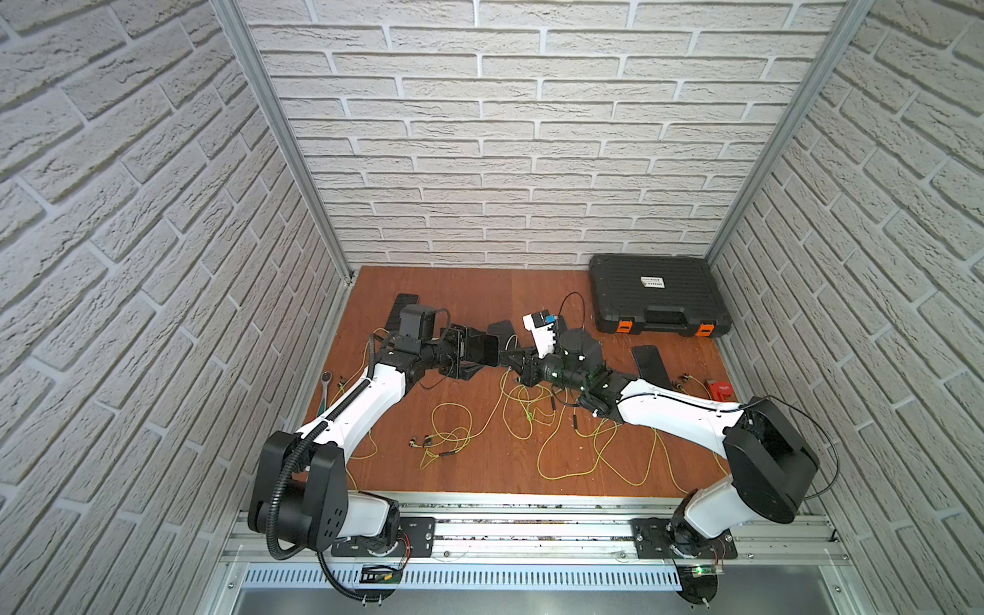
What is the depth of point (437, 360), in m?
0.725
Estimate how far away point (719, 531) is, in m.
0.615
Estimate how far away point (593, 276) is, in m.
1.167
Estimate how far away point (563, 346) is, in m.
0.651
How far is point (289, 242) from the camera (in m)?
0.943
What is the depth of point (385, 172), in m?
0.995
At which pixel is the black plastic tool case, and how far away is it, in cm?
(633, 294), 110.1 cm
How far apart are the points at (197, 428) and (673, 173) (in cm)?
120.7
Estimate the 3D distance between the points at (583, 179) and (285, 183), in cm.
77.0
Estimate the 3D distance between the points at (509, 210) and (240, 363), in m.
0.765
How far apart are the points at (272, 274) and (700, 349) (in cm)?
113.6
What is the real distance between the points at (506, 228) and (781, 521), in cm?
92.0
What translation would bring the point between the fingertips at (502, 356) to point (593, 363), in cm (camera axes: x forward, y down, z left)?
-16.5, -0.7, -16.0
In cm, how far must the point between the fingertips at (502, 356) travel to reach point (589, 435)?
30.3
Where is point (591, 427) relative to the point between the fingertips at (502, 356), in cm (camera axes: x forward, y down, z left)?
10.1, 18.7, -21.8
